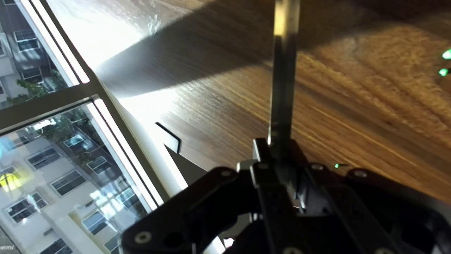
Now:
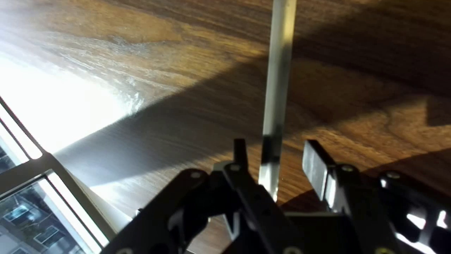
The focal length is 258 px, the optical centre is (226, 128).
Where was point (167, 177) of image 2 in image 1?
[177, 94]
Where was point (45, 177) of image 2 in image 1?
[92, 101]
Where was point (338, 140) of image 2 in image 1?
[313, 64]
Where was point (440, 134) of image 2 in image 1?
[399, 61]
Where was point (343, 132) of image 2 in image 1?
[317, 57]
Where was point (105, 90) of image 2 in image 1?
[131, 11]
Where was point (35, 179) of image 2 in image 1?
[83, 101]
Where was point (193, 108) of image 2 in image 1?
[199, 30]
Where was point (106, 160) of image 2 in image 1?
[131, 76]
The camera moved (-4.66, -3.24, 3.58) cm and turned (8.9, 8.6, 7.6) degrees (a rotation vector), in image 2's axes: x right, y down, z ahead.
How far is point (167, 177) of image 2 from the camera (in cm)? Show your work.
Same point in image 1: (177, 94)
Lens distortion: small
With the camera's turn undone = (177, 94) rotated by (-8.9, -8.6, -7.6) degrees = (134, 143)
Parallax in y = 143 - 177 = -34 px
Pixels from centre = 143 - 128 = 15 px
Depth = (focal length * move down - pixels from centre * move ahead) / parallax = (258 * (-3.24) - 15 * 3.58) / (-34) = (-835.92 - 53.7) / (-34) = -889.62 / (-34) = 26.2 cm
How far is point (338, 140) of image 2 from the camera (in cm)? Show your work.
Same point in image 1: (313, 64)
Lens distortion: small
With the camera's turn undone = (313, 64) rotated by (-8.9, -8.6, -7.6) degrees = (264, 99)
Parallax in x = 264 - 338 = -74 px
Pixels from centre = 264 - 226 = 38 px
Depth = (focal length * move right - pixels from centre * move ahead) / parallax = (258 * (-4.66) - 38 * 3.58) / (-74) = (-1202.28 - 136.04) / (-74) = -1338.32 / (-74) = 18.1 cm
